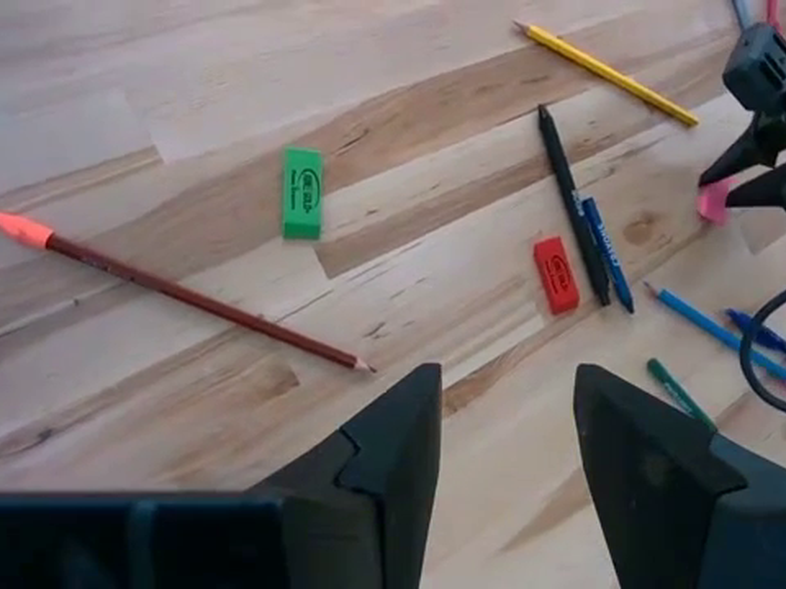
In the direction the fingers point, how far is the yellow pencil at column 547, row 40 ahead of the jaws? The yellow pencil at column 547, row 40: 310 mm.
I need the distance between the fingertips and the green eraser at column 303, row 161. About 229 mm from the green eraser at column 303, row 161.
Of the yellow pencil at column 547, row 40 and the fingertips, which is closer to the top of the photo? The yellow pencil at column 547, row 40 is closer to the top edge than the fingertips.
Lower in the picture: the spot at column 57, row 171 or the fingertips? The fingertips are lower in the picture.
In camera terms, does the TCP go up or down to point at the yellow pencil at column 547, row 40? The gripper should go up.
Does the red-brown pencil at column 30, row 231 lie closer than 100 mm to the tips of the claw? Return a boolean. false
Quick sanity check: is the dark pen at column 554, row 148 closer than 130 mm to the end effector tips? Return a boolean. false
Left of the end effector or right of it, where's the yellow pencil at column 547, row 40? Going by the photo, right.
